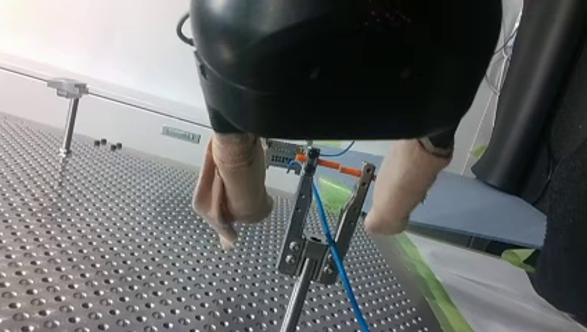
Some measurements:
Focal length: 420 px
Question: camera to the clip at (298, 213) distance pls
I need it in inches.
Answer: 7.9in

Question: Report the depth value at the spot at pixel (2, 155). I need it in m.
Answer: 0.569m

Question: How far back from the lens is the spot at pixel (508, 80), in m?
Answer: 1.341m

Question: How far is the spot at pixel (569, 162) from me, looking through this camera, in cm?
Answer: 76.8cm

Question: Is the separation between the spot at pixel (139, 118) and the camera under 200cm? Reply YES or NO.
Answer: YES

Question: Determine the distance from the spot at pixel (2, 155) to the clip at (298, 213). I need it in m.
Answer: 0.546m

